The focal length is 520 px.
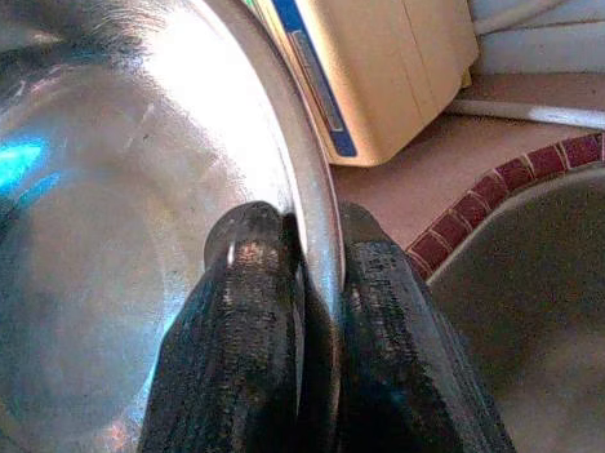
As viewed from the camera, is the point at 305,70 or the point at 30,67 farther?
the point at 305,70

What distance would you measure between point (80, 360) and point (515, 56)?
37.2cm

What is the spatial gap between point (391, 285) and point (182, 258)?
67 mm

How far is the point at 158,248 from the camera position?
0.418 ft

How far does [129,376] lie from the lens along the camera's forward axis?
124mm

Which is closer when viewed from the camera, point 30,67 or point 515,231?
point 30,67

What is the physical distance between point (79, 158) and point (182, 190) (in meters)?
0.041

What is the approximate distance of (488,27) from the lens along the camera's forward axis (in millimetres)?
386

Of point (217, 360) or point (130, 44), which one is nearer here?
point (217, 360)

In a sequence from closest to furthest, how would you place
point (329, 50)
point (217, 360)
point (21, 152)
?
point (217, 360)
point (21, 152)
point (329, 50)

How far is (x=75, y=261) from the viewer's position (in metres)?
0.141

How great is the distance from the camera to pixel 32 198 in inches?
5.93

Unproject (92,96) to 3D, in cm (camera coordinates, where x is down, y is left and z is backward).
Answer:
(-3.6, 5.9, -13.9)

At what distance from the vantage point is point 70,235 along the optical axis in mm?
143

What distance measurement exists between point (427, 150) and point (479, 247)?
9.0 cm

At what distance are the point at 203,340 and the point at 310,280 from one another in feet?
0.063

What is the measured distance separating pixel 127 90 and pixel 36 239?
0.054 meters

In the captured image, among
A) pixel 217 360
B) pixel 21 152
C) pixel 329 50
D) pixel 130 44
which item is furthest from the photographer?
pixel 329 50

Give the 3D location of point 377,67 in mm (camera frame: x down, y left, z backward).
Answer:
(-95, -44, -308)

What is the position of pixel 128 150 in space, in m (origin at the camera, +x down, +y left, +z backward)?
(-0.020, 0.047, -0.134)

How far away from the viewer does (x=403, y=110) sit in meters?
0.329

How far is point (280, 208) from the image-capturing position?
0.085 metres

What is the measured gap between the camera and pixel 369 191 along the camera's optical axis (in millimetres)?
349
